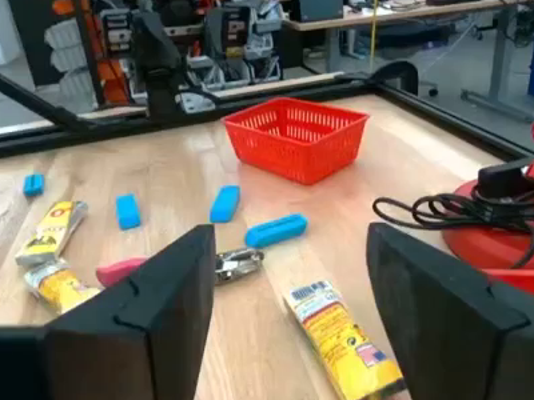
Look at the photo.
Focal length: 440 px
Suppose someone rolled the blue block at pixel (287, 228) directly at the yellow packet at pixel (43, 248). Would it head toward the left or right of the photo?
left
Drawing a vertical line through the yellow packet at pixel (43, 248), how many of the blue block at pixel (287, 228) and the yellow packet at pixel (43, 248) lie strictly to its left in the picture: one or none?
none
